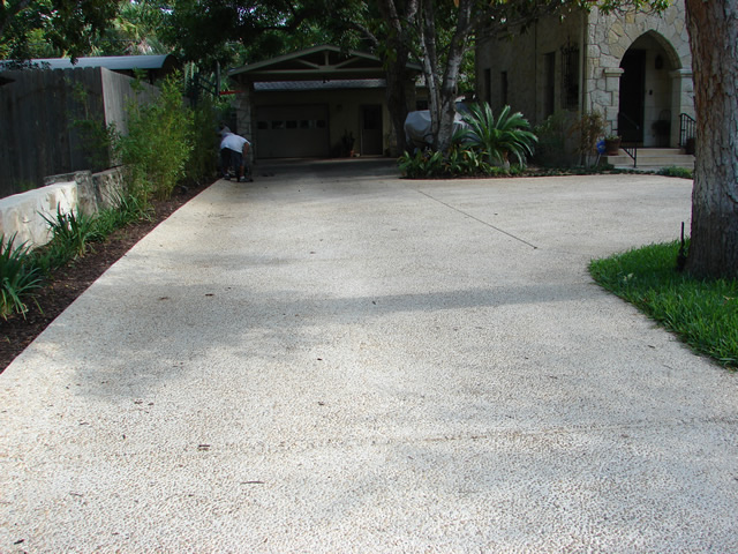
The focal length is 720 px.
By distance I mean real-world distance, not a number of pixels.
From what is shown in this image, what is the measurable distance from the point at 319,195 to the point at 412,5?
22.5 feet

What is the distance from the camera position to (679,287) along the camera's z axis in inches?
210

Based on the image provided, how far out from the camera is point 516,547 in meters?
2.53

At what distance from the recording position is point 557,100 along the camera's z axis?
66.5ft

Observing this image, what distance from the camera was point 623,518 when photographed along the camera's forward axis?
2.68 metres

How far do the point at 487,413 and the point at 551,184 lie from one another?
36.8 feet

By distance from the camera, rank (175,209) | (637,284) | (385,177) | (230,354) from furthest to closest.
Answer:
1. (385,177)
2. (175,209)
3. (637,284)
4. (230,354)

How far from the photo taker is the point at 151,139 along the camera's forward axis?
406 inches

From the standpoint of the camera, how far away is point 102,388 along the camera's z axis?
4.03 metres

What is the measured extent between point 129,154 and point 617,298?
7.10 m

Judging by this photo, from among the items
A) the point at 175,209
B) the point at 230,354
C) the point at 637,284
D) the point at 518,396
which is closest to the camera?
the point at 518,396

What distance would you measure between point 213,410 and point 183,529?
3.56 feet

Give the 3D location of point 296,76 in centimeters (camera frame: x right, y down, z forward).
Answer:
(-267, -740, 2655)

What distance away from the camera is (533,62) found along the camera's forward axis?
2225 cm

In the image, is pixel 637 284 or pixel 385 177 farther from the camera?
pixel 385 177

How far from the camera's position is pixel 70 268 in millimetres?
6871

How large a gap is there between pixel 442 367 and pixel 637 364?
1.15 meters

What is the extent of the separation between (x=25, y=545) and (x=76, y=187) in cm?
631

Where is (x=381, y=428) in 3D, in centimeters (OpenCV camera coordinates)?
(6, 74, 349)

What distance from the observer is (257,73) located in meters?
24.9

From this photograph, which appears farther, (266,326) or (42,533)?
(266,326)

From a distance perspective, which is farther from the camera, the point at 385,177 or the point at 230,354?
the point at 385,177

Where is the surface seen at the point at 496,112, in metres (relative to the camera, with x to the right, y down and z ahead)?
(4.57, -5.89, 25.72)
